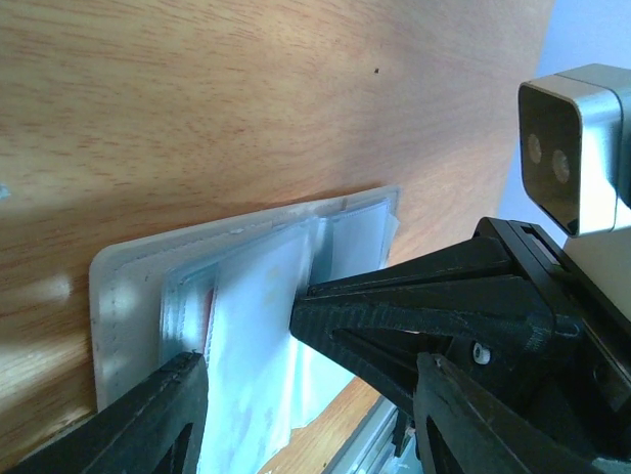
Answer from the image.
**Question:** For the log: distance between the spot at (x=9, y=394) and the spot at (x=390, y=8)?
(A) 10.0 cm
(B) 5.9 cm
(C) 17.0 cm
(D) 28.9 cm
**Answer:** (C) 17.0 cm

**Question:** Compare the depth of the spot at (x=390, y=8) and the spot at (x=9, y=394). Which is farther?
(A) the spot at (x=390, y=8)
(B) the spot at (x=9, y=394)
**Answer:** (A) the spot at (x=390, y=8)

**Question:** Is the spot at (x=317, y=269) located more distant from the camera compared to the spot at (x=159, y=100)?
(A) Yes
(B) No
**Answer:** (A) Yes

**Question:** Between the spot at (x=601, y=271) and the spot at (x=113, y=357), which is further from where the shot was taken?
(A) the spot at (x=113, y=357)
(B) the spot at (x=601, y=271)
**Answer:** (B) the spot at (x=601, y=271)

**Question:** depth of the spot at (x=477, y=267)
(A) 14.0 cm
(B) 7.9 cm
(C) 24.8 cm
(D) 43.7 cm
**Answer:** (A) 14.0 cm

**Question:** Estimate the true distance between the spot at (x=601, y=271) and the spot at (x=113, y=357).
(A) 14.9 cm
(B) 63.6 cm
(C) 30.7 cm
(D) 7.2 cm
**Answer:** (A) 14.9 cm

